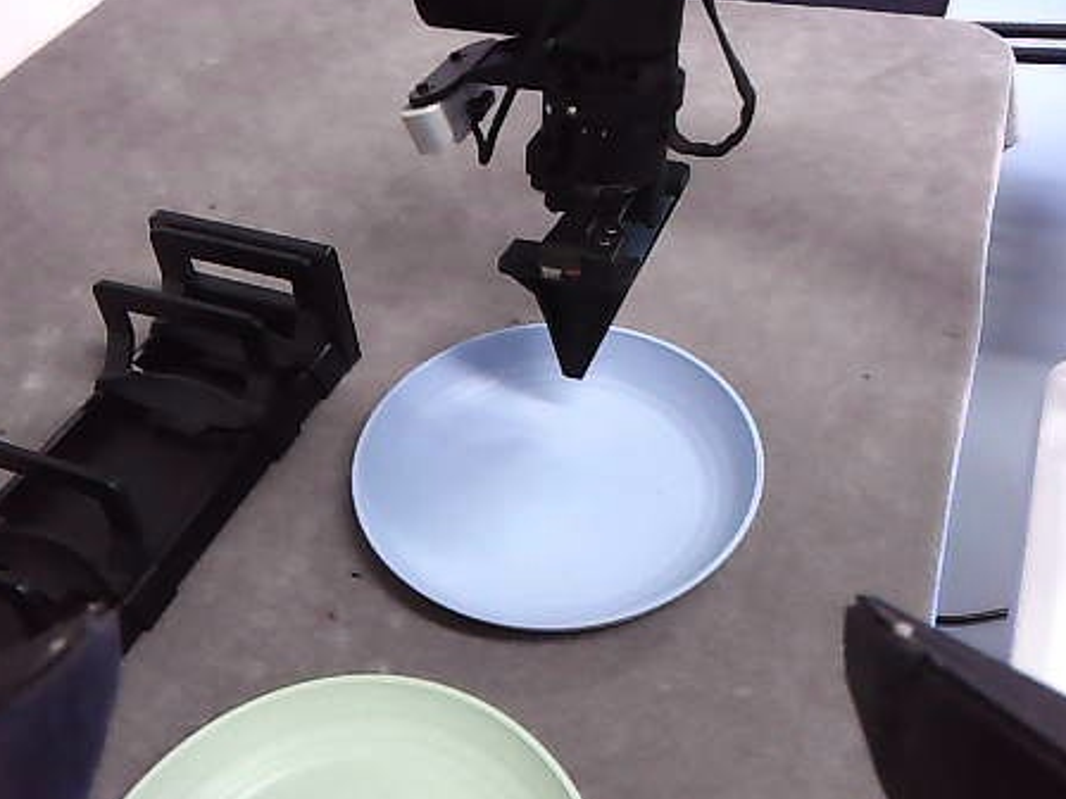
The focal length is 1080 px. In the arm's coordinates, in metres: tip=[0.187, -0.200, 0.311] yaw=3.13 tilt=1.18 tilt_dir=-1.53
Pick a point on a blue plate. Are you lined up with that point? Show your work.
Blue plate: at (538, 500)
Going straight down, the gripper lands: below the picture
Error right in the picture ≈ -0.010 m
Error up in the picture ≈ 0.287 m
Picture right, in the arm's axes = (cos(yaw), sin(yaw)) = (cos(3.13), sin(3.13)) = (-1.000, 0.012)
Picture up, in the arm's axes = (-sin(yaw), cos(yaw)) = (-0.012, -1.000)
Move = error right · picture right + error up · picture up = -0.010 · (-1.000, 0.012) + 0.287 · (-0.012, -1.000) = (0.007, -0.287) m
Target = tip + move = (0.187, -0.200) + (0.007, -0.287) = (0.194, -0.487) m
Distance to move = √(0.007² + (-0.287)²) = 0.287 m
Lined up (within 0.02 m)? 0.287 ≥ 0.02, so no
